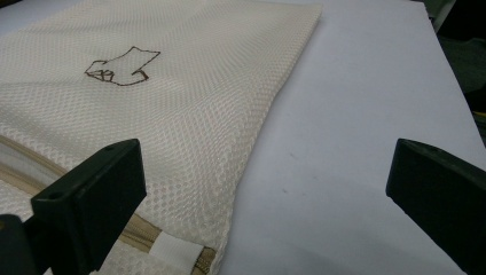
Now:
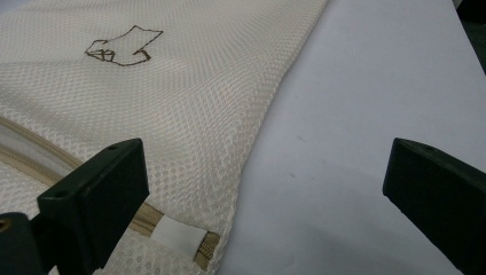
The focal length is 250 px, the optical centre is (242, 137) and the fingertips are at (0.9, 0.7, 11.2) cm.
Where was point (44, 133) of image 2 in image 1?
[46, 152]
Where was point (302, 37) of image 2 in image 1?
[292, 58]
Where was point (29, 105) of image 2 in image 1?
[30, 125]
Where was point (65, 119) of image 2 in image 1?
[66, 138]
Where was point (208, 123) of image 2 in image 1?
[204, 141]
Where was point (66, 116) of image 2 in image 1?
[67, 135]
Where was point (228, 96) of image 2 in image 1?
[223, 116]
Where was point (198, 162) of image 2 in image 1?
[195, 179]
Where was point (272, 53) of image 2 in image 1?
[264, 74]
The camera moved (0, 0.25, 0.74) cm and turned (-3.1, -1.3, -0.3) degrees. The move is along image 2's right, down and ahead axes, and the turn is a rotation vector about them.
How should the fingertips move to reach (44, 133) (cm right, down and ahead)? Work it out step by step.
Same point in image 1: (46, 152)
Lens distortion: small, but the shift is too small to rely on once the turn is undone
Depth ~ 12.8 cm
Right of the camera ~ -10.3 cm
Down from the camera ~ -0.2 cm
From the fingertips = (right, down, depth) - fingertips = (-10.3, -0.2, 12.8) - (0.9, 0.7, 11.2) = (-11.2, -0.9, 1.6) cm
If I closed now, would that point be between the fingertips? no
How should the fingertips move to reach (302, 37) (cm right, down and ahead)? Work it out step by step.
Same point in image 1: (292, 58)
Lens distortion: small
Corrected for the turn = (292, 58) rotated by (3.1, 1.3, 0.3) degrees = (299, 43)
Parallax in y = 43 - 37 = 6 px, too small to triangulate
Depth ~ 19.9 cm
Right of the camera = (x - centre x) * depth / focal length = (302 - 242) * 19.9 / 250 = 4.8 cm
Down from the camera = (y - centre y) * depth / focal length = (37 - 137) * 19.9 / 250 = -8.0 cm
From the fingertips = (right, down, depth) - fingertips = (4.8, -8.0, 19.9) - (0.9, 0.7, 11.2) = (3.9, -8.7, 8.7) cm
If I closed now, would that point be between the fingertips? no
